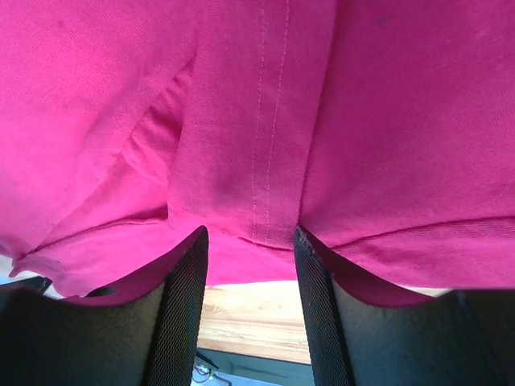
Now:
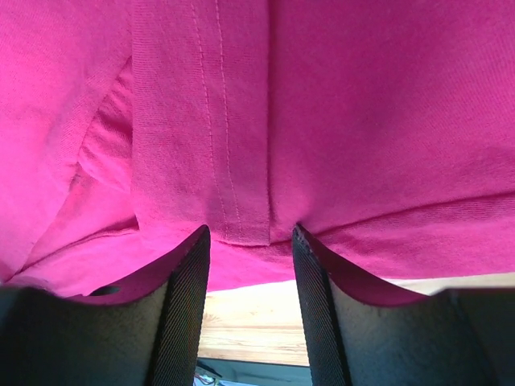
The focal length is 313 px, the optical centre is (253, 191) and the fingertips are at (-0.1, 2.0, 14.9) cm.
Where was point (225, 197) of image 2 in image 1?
[259, 198]
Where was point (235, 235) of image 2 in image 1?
[261, 235]
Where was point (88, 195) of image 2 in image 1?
[119, 183]
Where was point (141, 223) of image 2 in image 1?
[171, 214]
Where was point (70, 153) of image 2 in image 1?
[117, 143]
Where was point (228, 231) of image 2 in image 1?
[255, 230]
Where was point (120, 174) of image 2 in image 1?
[160, 166]
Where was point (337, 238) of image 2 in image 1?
[362, 248]
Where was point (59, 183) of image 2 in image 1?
[98, 171]
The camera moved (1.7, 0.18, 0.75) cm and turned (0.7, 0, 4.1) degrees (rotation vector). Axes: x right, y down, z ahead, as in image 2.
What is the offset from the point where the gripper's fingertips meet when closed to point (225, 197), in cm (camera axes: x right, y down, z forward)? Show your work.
Same point in image 1: (259, 198)
Lens distortion: small
Without the rotation = (259, 198) rotated by (-0.7, 0, -4.1) degrees = (260, 201)
Disparity in x = 260 - 225 = 35 px
Pixels from centre = 260 - 253 = 7 px
Depth = (focal length * move right - pixels from centre * move ahead) / disparity = (313 * 1.7 - 7 * 0.75) / 35 = (532.1 - 5.25) / 35 = 526.85 / 35 = 15.1 cm
Right of the camera = (x - centre x) * depth / focal length = (225 - 253) * 15.1 / 313 = -1.4 cm
Down from the camera = (y - centre y) * depth / focal length = (197 - 191) * 15.1 / 313 = 0.3 cm
Offset = (right, down, depth) - fingertips = (-1.4, 0.3, 15.1) - (-0.1, 2.0, 14.9) = (-1.3, -1.7, 0.2) cm
Between the fingers? maybe
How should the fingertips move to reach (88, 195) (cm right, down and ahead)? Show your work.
Same point in image 1: (119, 183)
Lens distortion: small
Without the rotation = (119, 183) rotated by (-0.7, 0, -4.1) degrees = (119, 196)
Disparity in x = 119 - 88 = 31 px
Pixels from centre = 119 - 253 = -134 px
Depth = (focal length * move right - pixels from centre * move ahead) / disparity = (313 * 1.7 - (-134) * 0.75) / 31 = (532.1 - (-100.5)) / 31 = 632.6 / 31 = 20.4 cm
Right of the camera ≈ -10.9 cm
Down from the camera ≈ 0.2 cm
Offset = (right, down, depth) - fingertips = (-10.9, 0.2, 20.4) - (-0.1, 2.0, 14.9) = (-10.8, -1.8, 5.5) cm
Between the fingers? no
